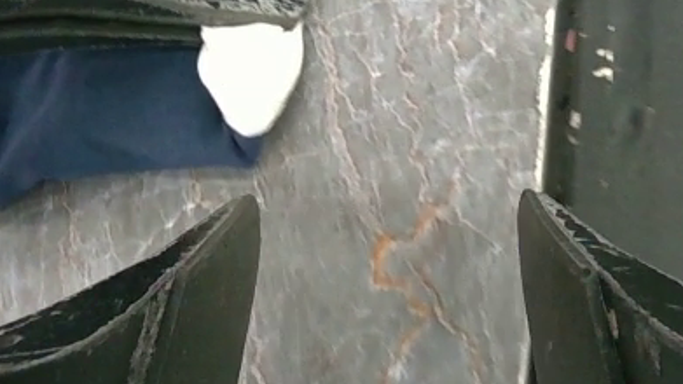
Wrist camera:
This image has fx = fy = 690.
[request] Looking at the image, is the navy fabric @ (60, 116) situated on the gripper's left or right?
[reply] left
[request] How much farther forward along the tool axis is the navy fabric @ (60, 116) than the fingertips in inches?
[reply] 1.9
